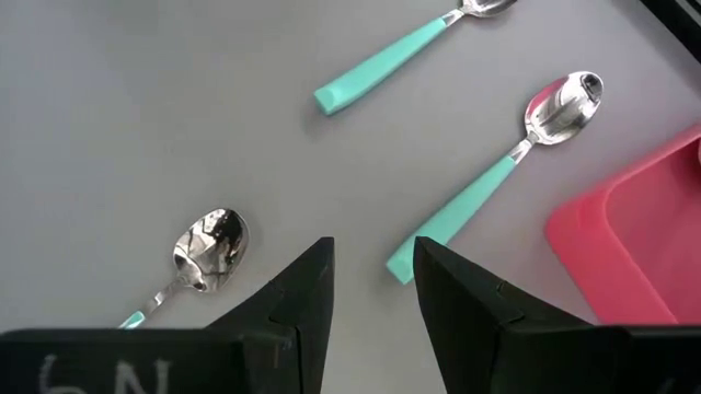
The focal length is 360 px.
I need to know if the spot at pixel (342, 194) is closer than 500 millimeters to the camera.
Yes.
i need the depth for the spot at pixel (92, 71)
In mm, please.
253 millimeters.
I want to know how far the shiny bowl located at (210, 246) is from the camera. In mm, please.
213 millimeters.
From this vantage point, how far off is the spot at pixel (367, 285) in mm?
230 millimeters.
Give the depth of the spot at pixel (225, 151) relative to the camera. In mm, please.
244 millimeters.
Could you estimate how far the spot at pixel (466, 55) is from the camera in mm?
263 millimeters.
Camera-to-spot at pixel (134, 96) range in mm?
250 millimeters.
